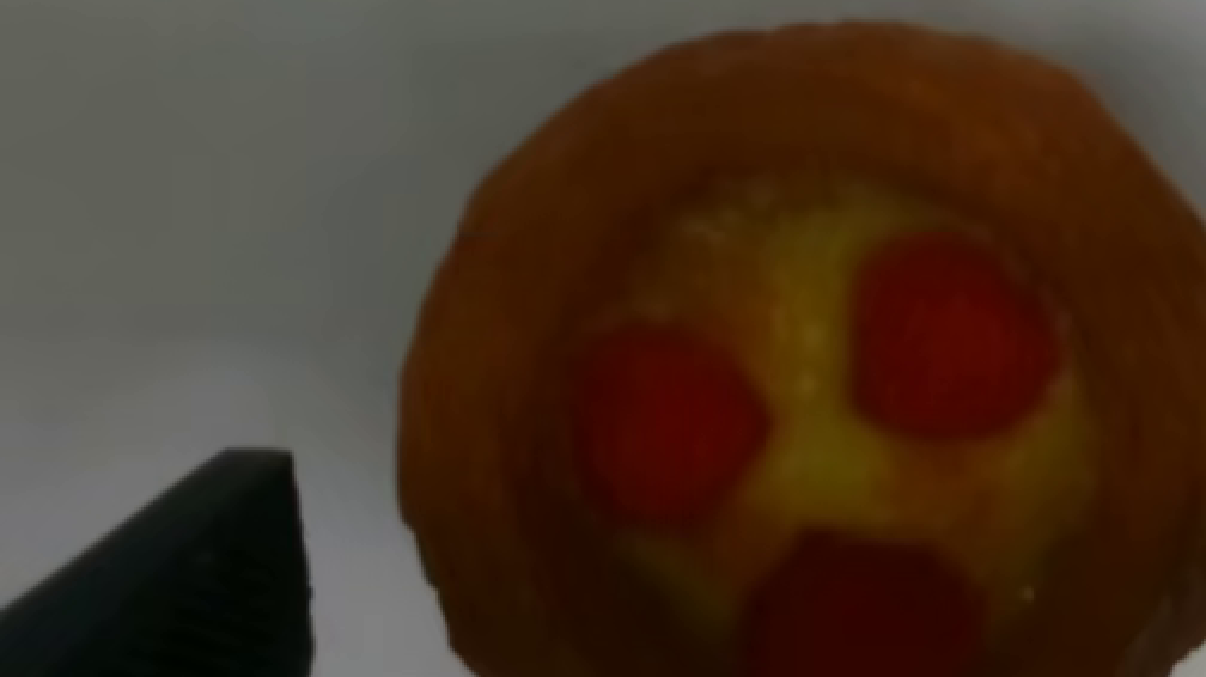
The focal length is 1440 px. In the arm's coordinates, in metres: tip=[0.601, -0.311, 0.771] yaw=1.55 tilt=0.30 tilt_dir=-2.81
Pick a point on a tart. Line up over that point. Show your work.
Tart: pixel (824, 398)
Spot straight below the gripper: (816, 572)
Gap right in the picture ≈ 0.001 m
Gap up in the picture ≈ 0.015 m
Picture right, in the arm's axes = (cos(yaw), sin(yaw)) = (cos(1.55), sin(1.55)) = (0.021, 1.000)
Picture up, in the arm's axes = (-sin(yaw), cos(yaw)) = (-1.000, 0.021)
Move = gap right * picture right + gap up * picture up = 0.001 * (0.021, 1.000) + 0.015 * (-1.000, 0.021) = (-0.015, 0.001) m
New position = tip + move = (0.601, -0.311) + (-0.015, 0.001) = (0.586, -0.310) m
Distance to move = sqrt((-0.015)^2 + 0.001^2) = 0.015 m
Lined up already (within 0.02 m)? 0.015 < 0.02, so yes
